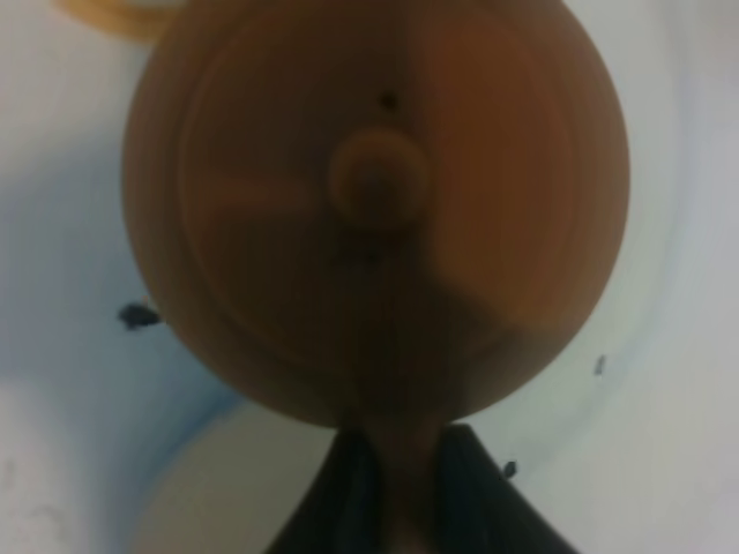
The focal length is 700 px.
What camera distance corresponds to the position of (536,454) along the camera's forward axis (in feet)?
0.96

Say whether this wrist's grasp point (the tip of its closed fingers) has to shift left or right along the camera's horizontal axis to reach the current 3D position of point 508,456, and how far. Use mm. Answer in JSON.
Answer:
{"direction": "right", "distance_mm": 52}

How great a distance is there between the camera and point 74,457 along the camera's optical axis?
0.604ft

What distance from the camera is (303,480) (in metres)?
0.23

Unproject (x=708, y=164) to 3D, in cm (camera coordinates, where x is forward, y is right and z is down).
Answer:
(31.5, 14.9, -5.1)

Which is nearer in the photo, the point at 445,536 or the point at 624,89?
the point at 445,536

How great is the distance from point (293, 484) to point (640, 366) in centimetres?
17.8

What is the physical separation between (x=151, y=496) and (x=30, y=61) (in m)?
0.12

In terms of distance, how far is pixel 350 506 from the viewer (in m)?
0.09

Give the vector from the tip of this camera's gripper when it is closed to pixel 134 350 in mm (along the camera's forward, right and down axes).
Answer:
(66, -65, -11)

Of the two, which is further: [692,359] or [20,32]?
[692,359]

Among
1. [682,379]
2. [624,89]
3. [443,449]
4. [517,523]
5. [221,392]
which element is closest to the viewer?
[517,523]

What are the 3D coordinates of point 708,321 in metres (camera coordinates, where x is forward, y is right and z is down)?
(0.346, 0.164, 0.021)

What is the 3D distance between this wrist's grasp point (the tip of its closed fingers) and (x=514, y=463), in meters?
0.18

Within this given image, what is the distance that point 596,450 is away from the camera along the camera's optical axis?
317mm

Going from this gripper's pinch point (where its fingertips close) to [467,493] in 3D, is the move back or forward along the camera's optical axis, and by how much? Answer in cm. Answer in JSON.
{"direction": "back", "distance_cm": 2.8}

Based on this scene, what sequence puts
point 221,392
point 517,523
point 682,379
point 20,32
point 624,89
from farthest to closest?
1. point 682,379
2. point 624,89
3. point 221,392
4. point 20,32
5. point 517,523

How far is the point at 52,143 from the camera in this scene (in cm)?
16.4

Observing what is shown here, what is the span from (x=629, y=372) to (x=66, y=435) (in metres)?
0.24

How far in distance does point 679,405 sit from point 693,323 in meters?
0.04

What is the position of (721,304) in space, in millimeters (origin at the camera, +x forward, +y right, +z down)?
(348, 171, 12)

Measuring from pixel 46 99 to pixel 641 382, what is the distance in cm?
27.1

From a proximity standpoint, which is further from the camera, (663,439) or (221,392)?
(663,439)

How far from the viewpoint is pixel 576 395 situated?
0.30 metres

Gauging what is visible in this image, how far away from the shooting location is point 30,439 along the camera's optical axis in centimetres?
17.7

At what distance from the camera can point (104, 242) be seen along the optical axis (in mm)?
176
